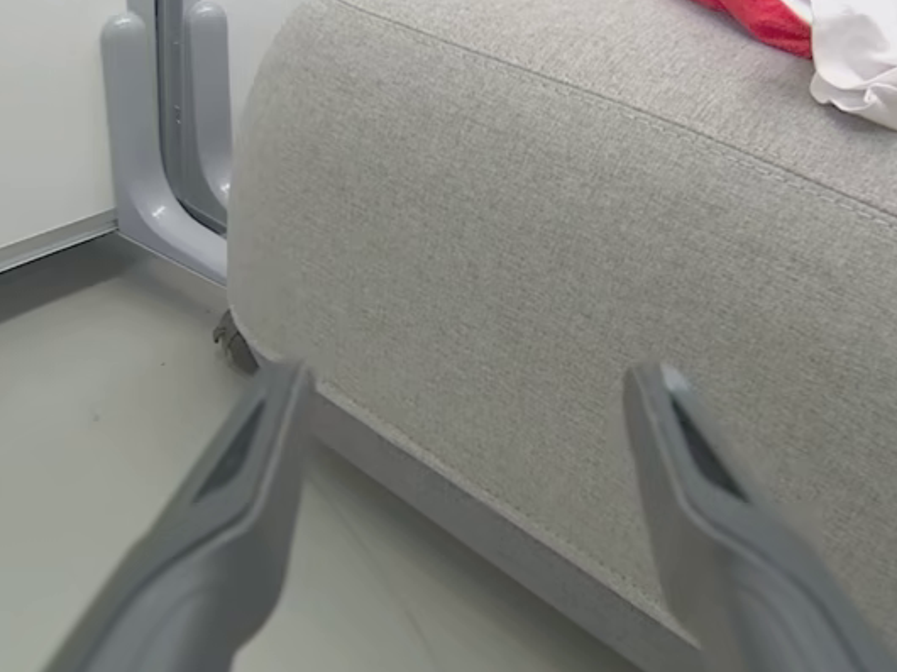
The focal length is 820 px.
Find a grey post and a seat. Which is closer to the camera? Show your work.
Grey post: pixel (159, 85), depth ≈ 69.8 cm
Seat: pixel (853, 339), depth ≈ 30.1 cm
Depths: 30.1 < 69.8
Closer: seat
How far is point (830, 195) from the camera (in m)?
0.310
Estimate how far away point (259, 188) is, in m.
0.471
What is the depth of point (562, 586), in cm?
44.9
